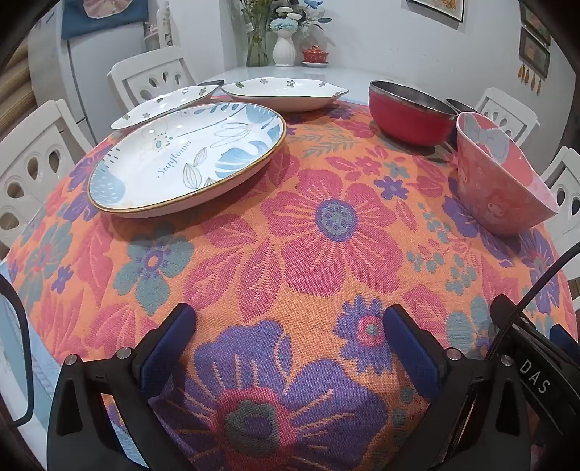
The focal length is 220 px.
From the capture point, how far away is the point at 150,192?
0.525ft

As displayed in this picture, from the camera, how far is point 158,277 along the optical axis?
0.119 m

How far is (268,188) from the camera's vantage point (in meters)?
0.167

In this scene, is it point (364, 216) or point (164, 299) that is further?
point (364, 216)

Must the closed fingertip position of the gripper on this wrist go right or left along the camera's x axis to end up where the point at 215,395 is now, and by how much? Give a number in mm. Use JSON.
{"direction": "left", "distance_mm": 33}

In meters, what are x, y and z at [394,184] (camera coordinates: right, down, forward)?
(0.094, -0.050, 0.175)

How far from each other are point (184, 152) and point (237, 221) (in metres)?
0.121

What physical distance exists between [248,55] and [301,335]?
101.4 centimetres

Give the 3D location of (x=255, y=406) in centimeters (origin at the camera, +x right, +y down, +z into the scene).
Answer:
(-1.4, 7.3, 7.8)

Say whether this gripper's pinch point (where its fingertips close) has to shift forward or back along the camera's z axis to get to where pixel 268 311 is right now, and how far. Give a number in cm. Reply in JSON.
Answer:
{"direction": "back", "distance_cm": 2.2}

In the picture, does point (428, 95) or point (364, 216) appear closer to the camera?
point (364, 216)

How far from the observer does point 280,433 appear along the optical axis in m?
0.070

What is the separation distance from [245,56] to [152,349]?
3.640ft

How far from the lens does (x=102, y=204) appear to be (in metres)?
0.121

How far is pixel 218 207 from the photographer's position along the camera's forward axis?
0.155 metres

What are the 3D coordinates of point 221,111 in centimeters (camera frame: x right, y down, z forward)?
(-8.3, -16.3, 23.5)

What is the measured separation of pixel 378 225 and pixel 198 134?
0.713ft

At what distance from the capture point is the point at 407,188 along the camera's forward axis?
172 millimetres

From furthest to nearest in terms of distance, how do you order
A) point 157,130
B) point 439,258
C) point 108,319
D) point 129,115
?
1. point 129,115
2. point 157,130
3. point 439,258
4. point 108,319

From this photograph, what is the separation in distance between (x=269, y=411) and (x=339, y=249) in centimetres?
9.9

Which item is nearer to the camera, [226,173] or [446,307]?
[446,307]

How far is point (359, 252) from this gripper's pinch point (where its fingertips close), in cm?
5.2

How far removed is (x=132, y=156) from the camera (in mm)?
196

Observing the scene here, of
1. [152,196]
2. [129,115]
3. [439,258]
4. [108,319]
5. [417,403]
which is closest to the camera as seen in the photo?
[417,403]

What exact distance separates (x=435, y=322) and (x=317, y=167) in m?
0.153

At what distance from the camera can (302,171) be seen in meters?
0.182

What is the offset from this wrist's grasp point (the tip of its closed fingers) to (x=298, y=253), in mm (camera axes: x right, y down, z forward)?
(7, -28, 0)
